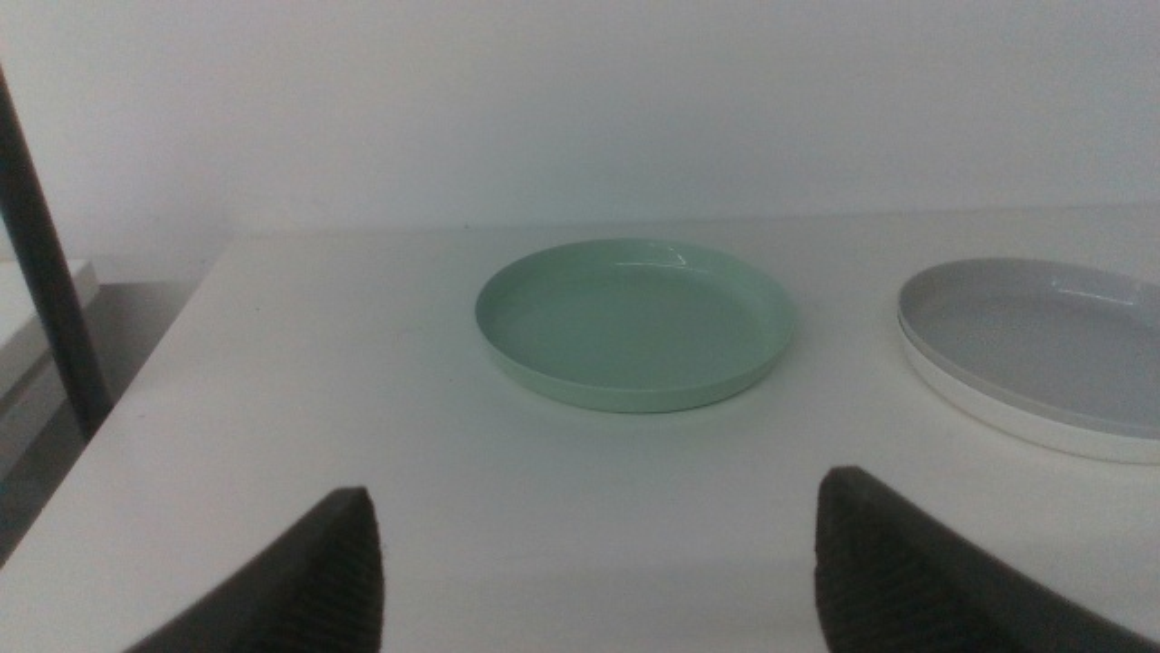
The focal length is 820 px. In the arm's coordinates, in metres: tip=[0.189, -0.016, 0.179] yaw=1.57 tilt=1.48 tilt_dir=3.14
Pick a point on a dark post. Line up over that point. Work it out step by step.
Dark post: at (44, 254)
Going straight down, the gripper lands: below the picture
Error right in the picture ≈ -0.266 m
Error up in the picture ≈ 0.290 m
Picture right, in the arm's axes = (cos(yaw), sin(yaw)) = (cos(1.57), sin(1.57)) = (0.001, 1.000)
Picture up, in the arm's axes = (-sin(yaw), cos(yaw)) = (-1.000, 0.001)
Move = error right × picture right + error up × picture up = -0.266 × (0.001, 1.000) + 0.290 × (-1.000, 0.001) = (-0.290, -0.266) m
Goal = tip + move = (0.189, -0.016) + (-0.290, -0.266) = (-0.101, -0.282) m
Length of the move = √((-0.290)² + (-0.266)²) = 0.394 m
Lined up before moving (within 0.02 m)? 0.394 ≥ 0.02, so no
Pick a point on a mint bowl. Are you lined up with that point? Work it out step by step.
Mint bowl: at (633, 325)
Going straight down, the gripper lands: below the picture
Error right in the picture ≈ 0.031 m
Error up in the picture ≈ 0.342 m
Picture right, in the arm's axes = (cos(yaw), sin(yaw)) = (cos(1.57), sin(1.57)) = (0.001, 1.000)
Picture up, in the arm's axes = (-sin(yaw), cos(yaw)) = (-1.000, 0.001)
Move = error right × picture right + error up × picture up = 0.031 × (0.001, 1.000) + 0.342 × (-1.000, 0.001) = (-0.342, 0.031) m
Goal = tip + move = (0.189, -0.016) + (-0.342, 0.031) = (-0.153, 0.015) m
Length of the move = √((-0.342)² + 0.031²) = 0.343 m
Lined up (within 0.02 m)? 0.343 ≥ 0.02, so no
